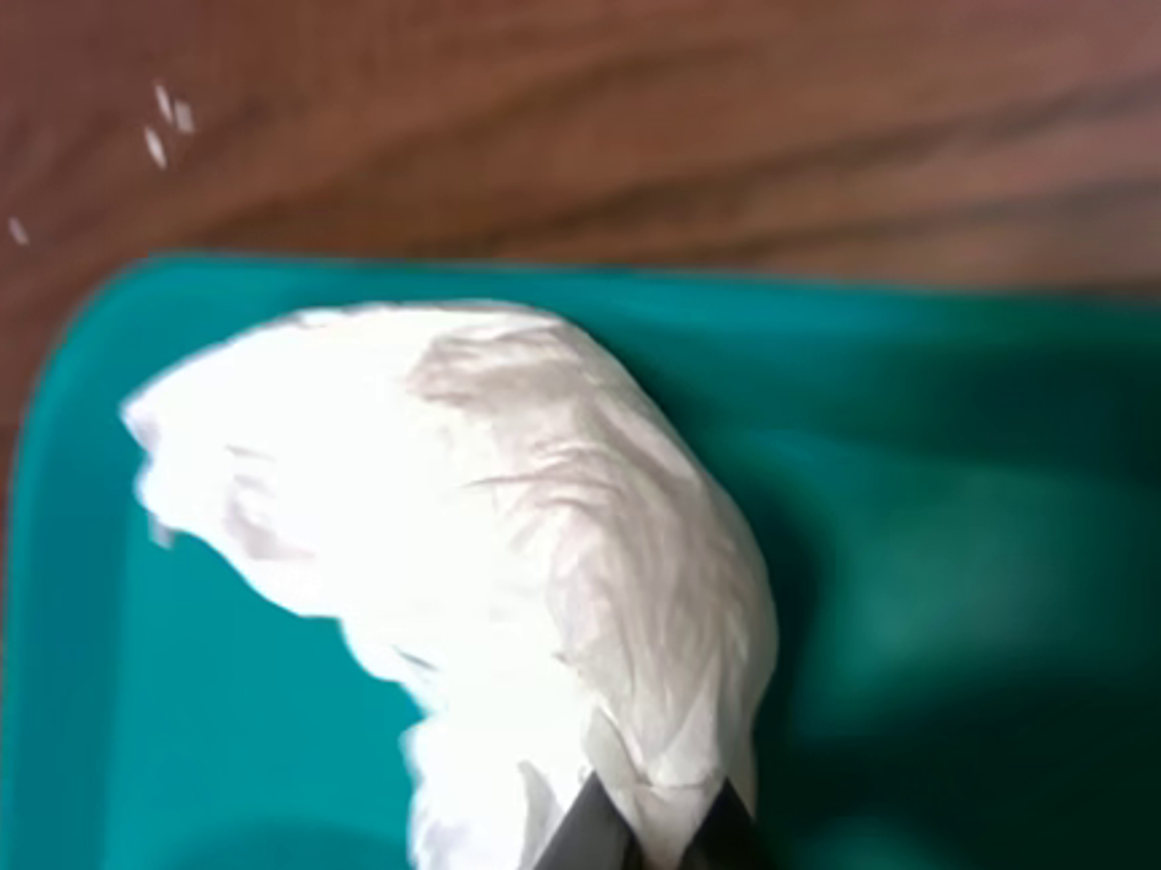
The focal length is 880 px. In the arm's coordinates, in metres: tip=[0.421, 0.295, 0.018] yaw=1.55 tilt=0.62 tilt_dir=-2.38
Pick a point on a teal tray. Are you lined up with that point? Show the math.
Teal tray: at (1138, 524)
Going straight down, the gripper lands at: (730, 744)
Gap right in the image ≈ 0.047 m
Gap up in the image ≈ 0.030 m
Image right, in the arm's axes = (cos(yaw), sin(yaw)) = (cos(1.55), sin(1.55)) = (0.021, 1.000)
Image up, in the arm's axes = (-sin(yaw), cos(yaw)) = (-1.000, 0.021)
Move = gap right × image right + gap up × image up = 0.047 × (0.021, 1.000) + 0.030 × (-1.000, 0.021) = (-0.029, 0.048) m
New position = tip + move = (0.421, 0.295) + (-0.029, 0.048) = (0.392, 0.343) m
Length of the move = √((-0.029)² + 0.048²) = 0.056 m
Lined up (within 0.02 m)? 0.056 ≥ 0.02, so no
